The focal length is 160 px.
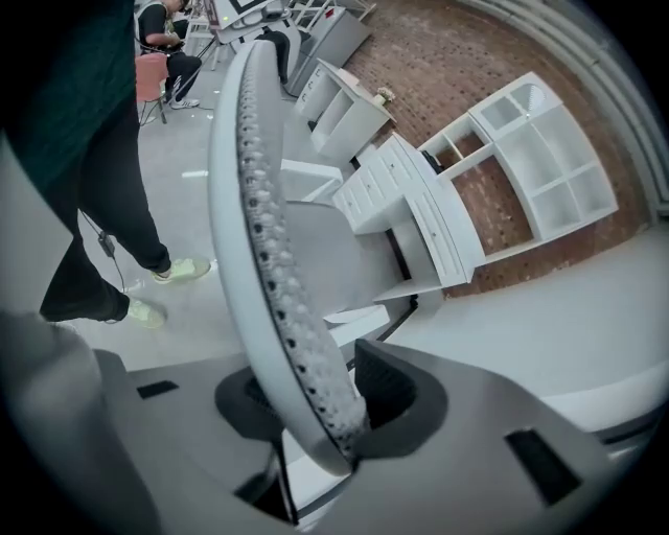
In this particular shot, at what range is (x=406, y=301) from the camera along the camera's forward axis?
5.059 ft

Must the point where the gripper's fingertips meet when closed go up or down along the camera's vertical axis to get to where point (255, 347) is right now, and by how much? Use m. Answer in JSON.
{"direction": "up", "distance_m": 0.018}

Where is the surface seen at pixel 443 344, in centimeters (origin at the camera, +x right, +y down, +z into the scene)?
(62.6, 47.9, 74.3)

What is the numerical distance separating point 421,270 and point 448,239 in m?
0.83

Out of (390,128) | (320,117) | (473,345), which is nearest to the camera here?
(473,345)

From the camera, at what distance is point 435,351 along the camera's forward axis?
2.353ft

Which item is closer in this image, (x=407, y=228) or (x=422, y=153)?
(x=422, y=153)

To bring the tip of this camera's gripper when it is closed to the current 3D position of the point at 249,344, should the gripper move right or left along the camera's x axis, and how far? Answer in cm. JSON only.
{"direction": "left", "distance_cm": 2.9}

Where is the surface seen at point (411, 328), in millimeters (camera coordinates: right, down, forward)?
(610, 541, 1142)

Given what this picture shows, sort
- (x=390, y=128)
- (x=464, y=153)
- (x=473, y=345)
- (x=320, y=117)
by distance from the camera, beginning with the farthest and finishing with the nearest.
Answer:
(x=320, y=117) > (x=390, y=128) > (x=464, y=153) > (x=473, y=345)

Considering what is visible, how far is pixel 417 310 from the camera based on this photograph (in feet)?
4.75

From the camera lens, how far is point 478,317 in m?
0.80

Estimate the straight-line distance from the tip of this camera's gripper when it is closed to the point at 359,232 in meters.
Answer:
1.34

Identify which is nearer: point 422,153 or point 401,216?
point 422,153

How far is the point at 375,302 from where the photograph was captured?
53.89 inches

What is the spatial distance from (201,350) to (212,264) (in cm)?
45.7

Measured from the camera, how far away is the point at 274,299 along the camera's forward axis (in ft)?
0.20

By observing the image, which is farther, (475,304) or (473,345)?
(475,304)

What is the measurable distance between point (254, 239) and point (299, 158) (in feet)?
5.42

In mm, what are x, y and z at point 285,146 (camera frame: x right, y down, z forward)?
(-492, -1130, 1287)

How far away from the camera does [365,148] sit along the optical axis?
1.62 m

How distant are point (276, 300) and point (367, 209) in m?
1.16

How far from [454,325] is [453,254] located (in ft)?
1.71

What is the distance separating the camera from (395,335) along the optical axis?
3.724ft

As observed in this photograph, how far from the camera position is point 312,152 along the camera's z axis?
145.6 centimetres

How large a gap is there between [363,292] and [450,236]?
819mm

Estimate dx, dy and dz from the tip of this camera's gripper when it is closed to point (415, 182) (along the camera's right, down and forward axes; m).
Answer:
(0.471, -0.521, 0.693)
